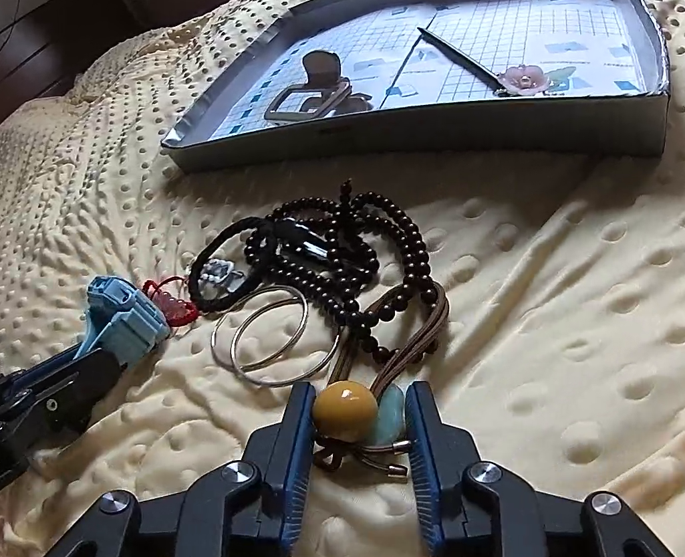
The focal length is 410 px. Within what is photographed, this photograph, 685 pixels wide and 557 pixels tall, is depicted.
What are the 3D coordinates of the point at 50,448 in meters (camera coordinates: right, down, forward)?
(-0.139, 0.078, 0.146)

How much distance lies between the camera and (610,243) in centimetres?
12.2

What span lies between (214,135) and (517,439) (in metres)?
0.34

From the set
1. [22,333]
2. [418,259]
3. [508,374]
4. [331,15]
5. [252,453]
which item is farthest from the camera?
[331,15]

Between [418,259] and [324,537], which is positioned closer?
[324,537]

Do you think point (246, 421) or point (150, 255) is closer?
point (246, 421)

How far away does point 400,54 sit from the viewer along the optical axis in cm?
27.6

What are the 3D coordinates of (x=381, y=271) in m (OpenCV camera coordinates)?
(0.016, -0.003, 0.168)

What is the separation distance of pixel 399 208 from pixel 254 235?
76mm

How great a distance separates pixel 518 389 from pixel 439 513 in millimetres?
48

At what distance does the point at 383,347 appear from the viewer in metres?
0.14

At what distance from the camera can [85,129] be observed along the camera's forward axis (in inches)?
18.19

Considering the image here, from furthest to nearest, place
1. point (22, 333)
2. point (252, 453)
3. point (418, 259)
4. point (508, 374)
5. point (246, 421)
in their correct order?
point (22, 333)
point (418, 259)
point (246, 421)
point (508, 374)
point (252, 453)

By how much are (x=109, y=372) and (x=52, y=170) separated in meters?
0.40

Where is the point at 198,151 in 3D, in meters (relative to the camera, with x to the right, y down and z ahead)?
(-0.104, -0.091, 0.273)

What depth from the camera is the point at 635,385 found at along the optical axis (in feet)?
0.28

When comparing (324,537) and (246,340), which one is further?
(246,340)

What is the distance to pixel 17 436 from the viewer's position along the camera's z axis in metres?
0.10

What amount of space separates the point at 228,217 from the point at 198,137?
0.14m

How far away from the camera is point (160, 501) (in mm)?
72

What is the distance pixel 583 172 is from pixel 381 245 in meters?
0.10

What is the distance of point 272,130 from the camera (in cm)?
22.3

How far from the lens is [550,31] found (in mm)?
219
